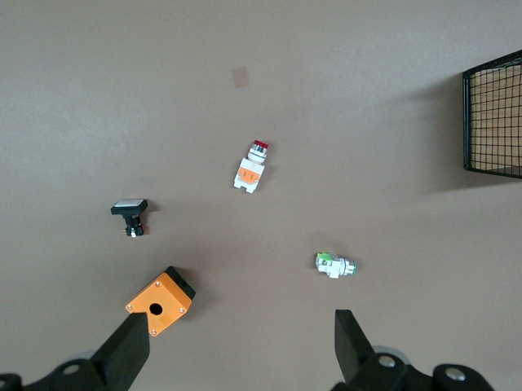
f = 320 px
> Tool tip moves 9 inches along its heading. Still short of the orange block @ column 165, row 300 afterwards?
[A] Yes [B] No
A
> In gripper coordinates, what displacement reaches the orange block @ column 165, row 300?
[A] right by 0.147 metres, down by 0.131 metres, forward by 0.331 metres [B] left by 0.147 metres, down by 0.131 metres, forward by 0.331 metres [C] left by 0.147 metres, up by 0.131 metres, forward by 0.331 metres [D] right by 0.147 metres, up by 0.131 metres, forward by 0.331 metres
B
